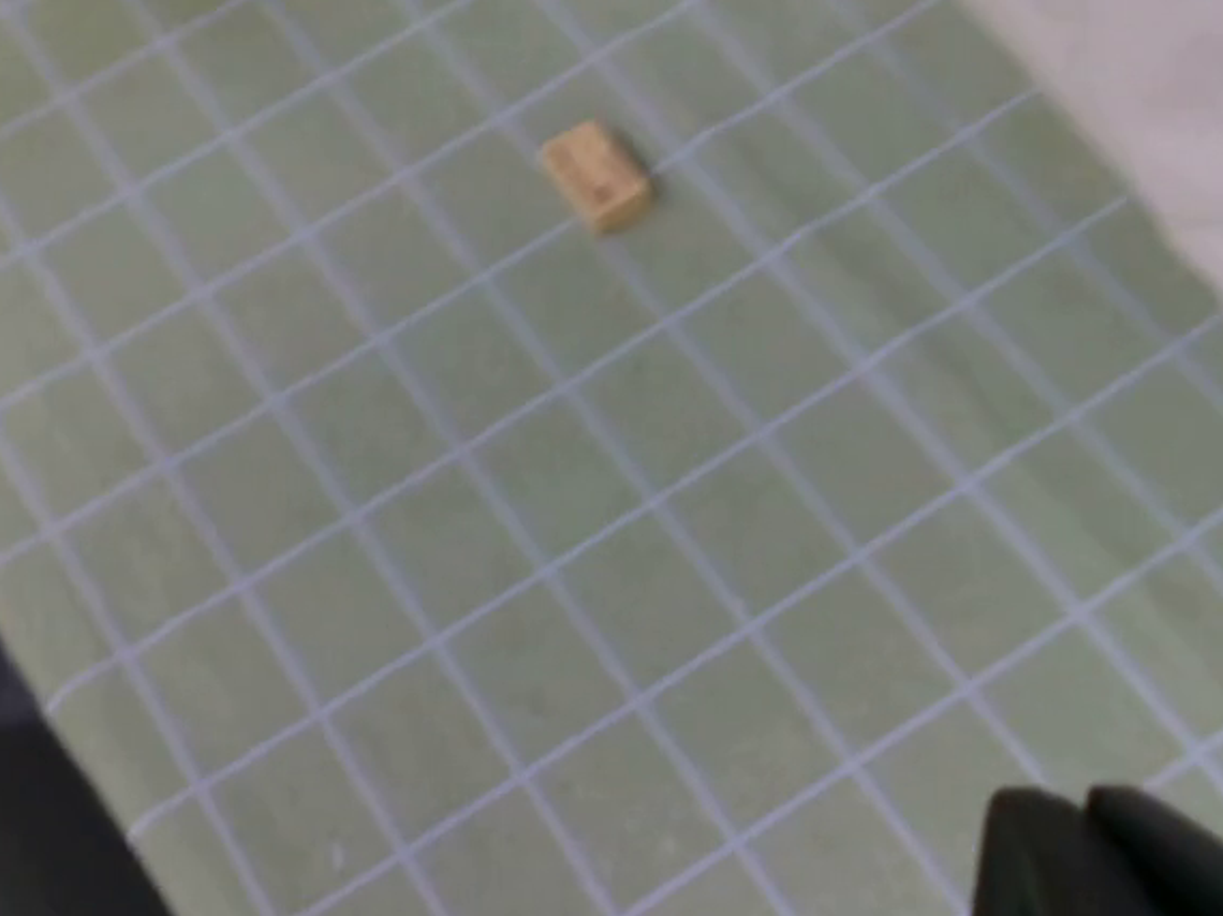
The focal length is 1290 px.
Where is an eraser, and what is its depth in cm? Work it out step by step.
Position in the image: (599, 174)
Edges: (569, 130), (633, 221)
Span in pixels = √((633 − 569)² + (221 − 130)²) = 111 px
Actual span ≈ 3.9 cm
Depth = focal length × actual span / span in pixels = 1290 × 3.9 / 111 = 45.3 cm
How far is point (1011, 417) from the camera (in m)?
0.398
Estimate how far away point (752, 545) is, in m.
0.388
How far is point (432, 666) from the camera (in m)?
0.380
